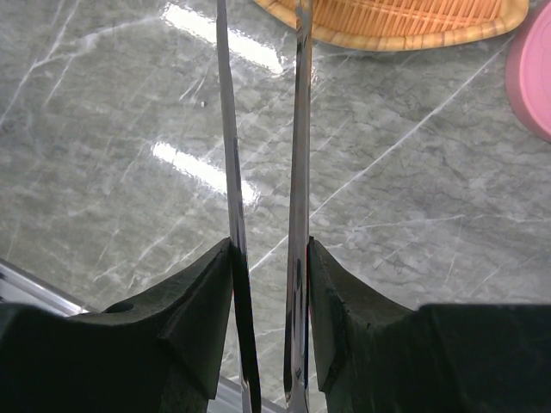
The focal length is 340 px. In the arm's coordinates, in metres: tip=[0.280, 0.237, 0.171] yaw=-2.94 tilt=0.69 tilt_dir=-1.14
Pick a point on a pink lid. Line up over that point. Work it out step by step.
Pink lid: pixel (529, 60)
Where the gripper would land: (310, 189)
Gap right in the image ≈ 0.156 m
Gap up in the image ≈ 0.100 m
Image right, in the arm's axes = (cos(yaw), sin(yaw)) = (cos(-2.94), sin(-2.94)) = (-0.980, -0.200)
Image up, in the arm's axes = (-sin(yaw), cos(yaw)) = (0.200, -0.980)
Move = gap right · image right + gap up · image up = 0.156 · (-0.980, -0.200) + 0.100 · (0.200, -0.980) = (-0.133, -0.129) m
Goal = tip + move = (0.280, 0.237) + (-0.133, -0.129) = (0.147, 0.108) m
Length of the move = √((-0.133)² + (-0.129)²) = 0.185 m
Already lined up (within 0.02 m)? 0.185 ≥ 0.02, so no
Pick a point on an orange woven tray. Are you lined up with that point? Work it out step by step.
Orange woven tray: pixel (364, 25)
Where the gripper would land: (310, 189)
Gap right in the image ≈ 0.042 m
Gap up in the image ≈ 0.129 m
Image right, in the arm's axes = (cos(yaw), sin(yaw)) = (cos(-2.94), sin(-2.94)) = (-0.980, -0.200)
Image up, in the arm's axes = (-sin(yaw), cos(yaw)) = (0.200, -0.980)
Move = gap right · image right + gap up · image up = 0.042 · (-0.980, -0.200) + 0.129 · (0.200, -0.980) = (-0.015, -0.135) m
Goal = tip + move = (0.280, 0.237) + (-0.015, -0.135) = (0.265, 0.102) m
Length of the move = √((-0.015)² + (-0.135)²) = 0.136 m
Lined up (within 0.02 m)? 0.136 ≥ 0.02, so no
